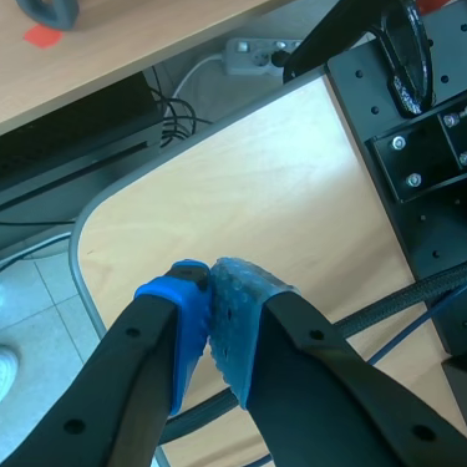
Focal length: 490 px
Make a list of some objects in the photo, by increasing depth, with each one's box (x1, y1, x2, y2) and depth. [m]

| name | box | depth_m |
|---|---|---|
| red paper piece | [24, 25, 62, 49] | 0.381 |
| white power strip | [223, 37, 301, 76] | 1.050 |

